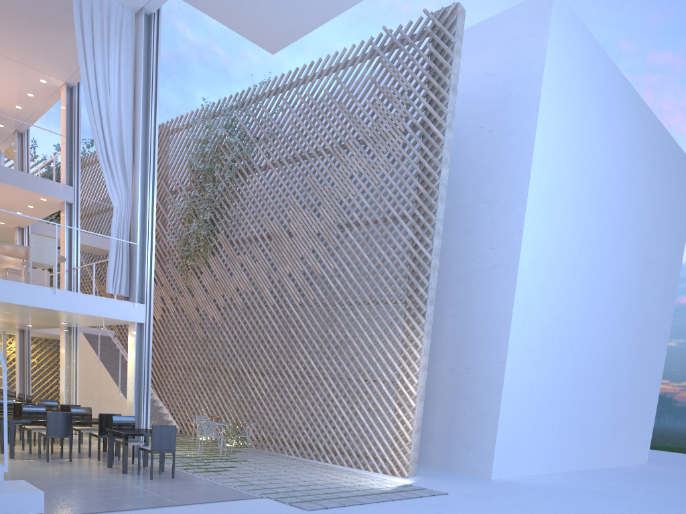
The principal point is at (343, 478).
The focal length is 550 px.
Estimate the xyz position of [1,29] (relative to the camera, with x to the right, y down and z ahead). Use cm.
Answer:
(-308, -405, 497)

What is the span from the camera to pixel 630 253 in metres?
7.31

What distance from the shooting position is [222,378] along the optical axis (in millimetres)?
6984

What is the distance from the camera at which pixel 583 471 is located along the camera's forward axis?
7312 millimetres

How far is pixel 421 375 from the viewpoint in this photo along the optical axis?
17.3 ft

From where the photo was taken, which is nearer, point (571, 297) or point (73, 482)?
point (73, 482)

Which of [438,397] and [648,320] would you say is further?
[648,320]

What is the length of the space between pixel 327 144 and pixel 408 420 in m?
3.00

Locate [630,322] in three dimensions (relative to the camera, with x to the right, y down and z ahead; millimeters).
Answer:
(4012, -2175, 7703)

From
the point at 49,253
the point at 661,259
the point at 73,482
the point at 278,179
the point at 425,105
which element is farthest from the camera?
the point at 661,259

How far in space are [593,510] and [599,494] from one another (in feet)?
3.47

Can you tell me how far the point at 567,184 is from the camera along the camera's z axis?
585cm

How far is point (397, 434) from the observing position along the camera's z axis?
536cm

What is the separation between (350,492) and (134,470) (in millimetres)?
1770

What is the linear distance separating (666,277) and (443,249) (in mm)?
4499

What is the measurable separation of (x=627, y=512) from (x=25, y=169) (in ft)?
27.2

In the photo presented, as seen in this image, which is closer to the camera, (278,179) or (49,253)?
(49,253)

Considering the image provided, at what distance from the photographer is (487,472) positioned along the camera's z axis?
5838mm

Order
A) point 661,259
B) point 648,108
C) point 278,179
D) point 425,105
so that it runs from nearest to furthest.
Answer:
point 425,105 → point 278,179 → point 648,108 → point 661,259

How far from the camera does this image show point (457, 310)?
19.7 feet

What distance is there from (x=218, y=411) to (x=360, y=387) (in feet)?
7.52

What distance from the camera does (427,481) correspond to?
17.4 ft

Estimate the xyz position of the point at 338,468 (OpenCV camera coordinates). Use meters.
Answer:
(-0.04, -0.10, 5.60)
